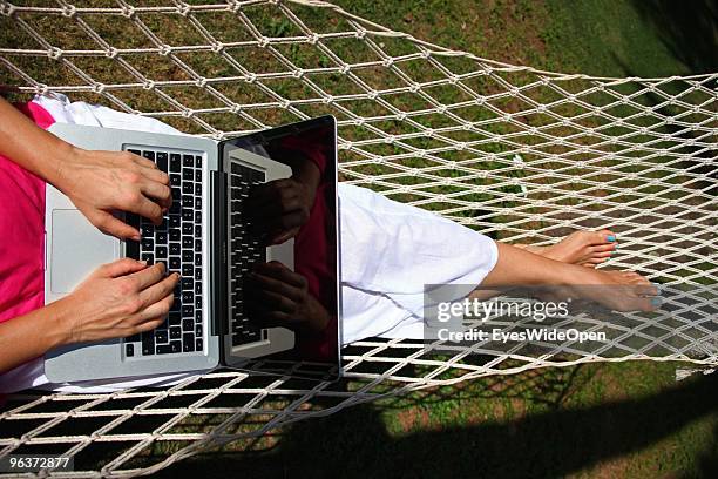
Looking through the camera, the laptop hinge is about 1.2 m away.
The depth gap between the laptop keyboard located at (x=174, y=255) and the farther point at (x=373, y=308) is 0.2 m.
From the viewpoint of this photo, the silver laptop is 1.2 m away.
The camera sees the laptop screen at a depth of 1.3 m.
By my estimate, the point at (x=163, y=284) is 1.1 m from the camera.
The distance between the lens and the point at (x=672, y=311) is 1.8 m.
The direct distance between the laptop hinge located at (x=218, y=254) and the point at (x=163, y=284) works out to 0.1 m.
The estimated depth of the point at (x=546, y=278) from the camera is 1.6 m.
